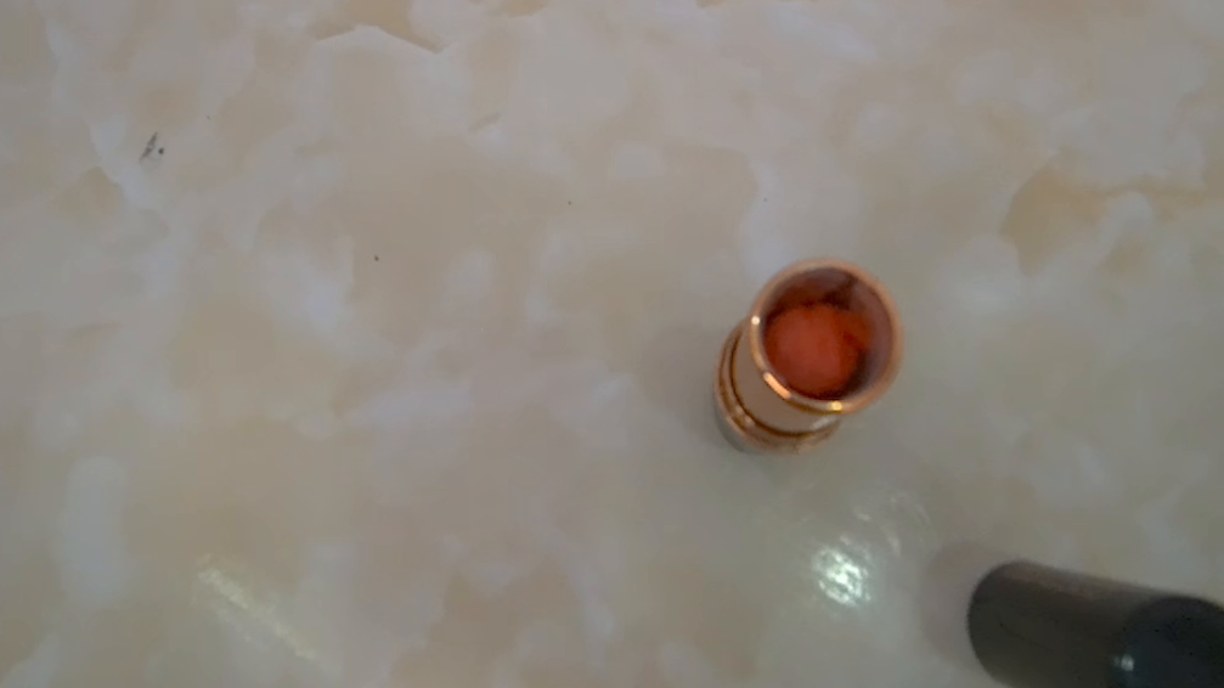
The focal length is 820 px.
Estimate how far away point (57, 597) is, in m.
0.146
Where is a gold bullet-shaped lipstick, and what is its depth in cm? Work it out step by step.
Position in the image: (813, 347)
Opposite edges: (757, 298), (846, 415)
Size in pixels = √((846 - 757)² + (415 - 298)²) = 147 px
True size ≈ 1.5 cm
Distance = focal length × true size / size in pixels = 820 × 1.5 / 147 = 8.4 cm
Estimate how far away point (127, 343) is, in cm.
15.4
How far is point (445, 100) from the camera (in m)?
0.161
